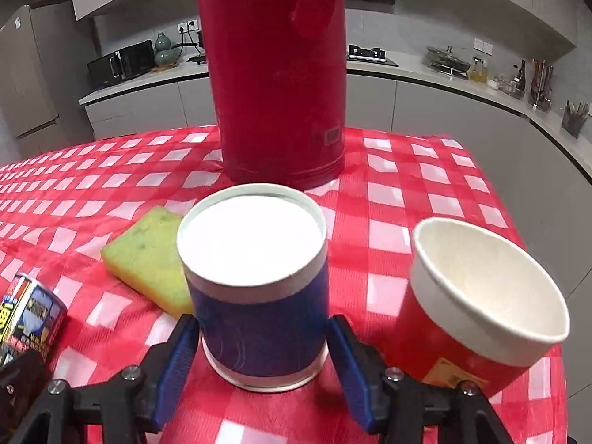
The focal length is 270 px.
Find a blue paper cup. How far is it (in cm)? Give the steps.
Location: (252, 245)
Edge pixels: (189, 290), (328, 285)
Size in pixels = sqrt((328 - 189)**2 + (290 - 285)**2) = 139 px
Physical size ~ 5.3 cm
Distance = focal length * physical size / size in pixels = 270 * 5.3 / 139 = 10.3 cm
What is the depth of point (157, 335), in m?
0.16
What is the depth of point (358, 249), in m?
0.19
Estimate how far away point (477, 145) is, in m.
1.10
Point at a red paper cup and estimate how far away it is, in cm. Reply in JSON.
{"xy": [456, 321], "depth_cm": 6.3}
